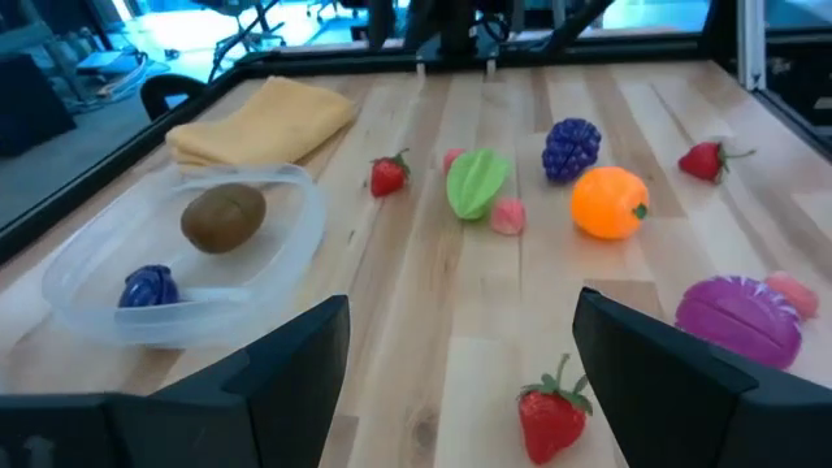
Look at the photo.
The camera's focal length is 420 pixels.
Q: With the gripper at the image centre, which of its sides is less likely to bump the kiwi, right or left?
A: Right
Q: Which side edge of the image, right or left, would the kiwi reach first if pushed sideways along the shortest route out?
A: Left
